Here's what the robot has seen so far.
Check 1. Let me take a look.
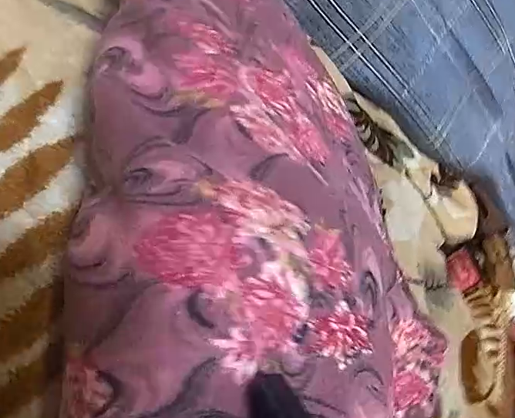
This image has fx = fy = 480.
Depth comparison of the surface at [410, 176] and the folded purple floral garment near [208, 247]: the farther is the surface at [410, 176].
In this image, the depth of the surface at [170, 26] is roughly 0.156 metres.
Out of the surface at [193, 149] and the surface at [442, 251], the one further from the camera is the surface at [442, 251].
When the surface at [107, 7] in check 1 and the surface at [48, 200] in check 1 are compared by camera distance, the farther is the surface at [107, 7] in check 1.
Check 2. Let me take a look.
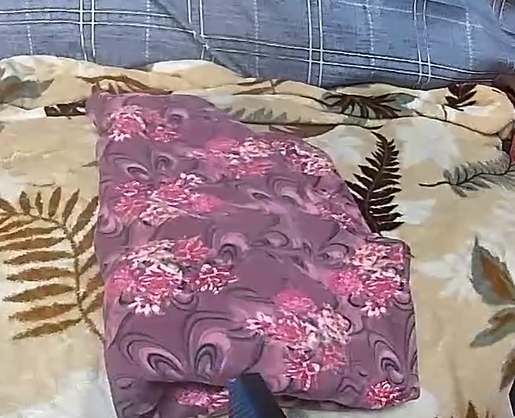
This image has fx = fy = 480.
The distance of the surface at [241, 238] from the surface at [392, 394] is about 0.140 metres.
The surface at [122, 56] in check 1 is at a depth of 0.150 metres.
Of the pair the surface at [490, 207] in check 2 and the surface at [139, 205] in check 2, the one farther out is the surface at [490, 207] in check 2.
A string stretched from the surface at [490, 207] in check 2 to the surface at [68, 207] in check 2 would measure 0.419 metres.
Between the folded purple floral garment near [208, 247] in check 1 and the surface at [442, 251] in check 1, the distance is 0.486 metres.
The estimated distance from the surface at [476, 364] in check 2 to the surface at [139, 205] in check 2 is 0.287 metres.
